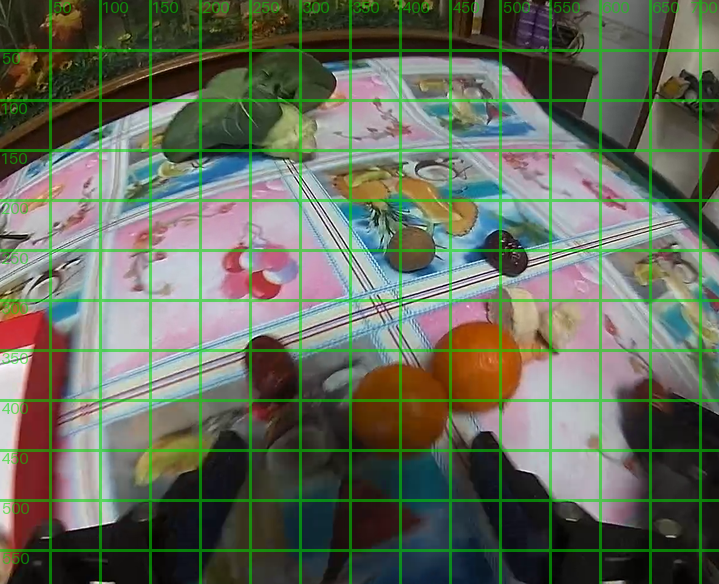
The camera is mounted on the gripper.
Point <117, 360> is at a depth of 0.141 meters.
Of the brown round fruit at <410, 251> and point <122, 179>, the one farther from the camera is point <122, 179>.
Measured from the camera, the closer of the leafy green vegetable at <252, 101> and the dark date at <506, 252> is the dark date.
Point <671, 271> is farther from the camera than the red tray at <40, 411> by 0.089 meters.
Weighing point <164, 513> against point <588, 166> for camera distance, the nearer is point <164, 513>.
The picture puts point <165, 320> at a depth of 0.156 meters.
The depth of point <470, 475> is 0.112 meters.
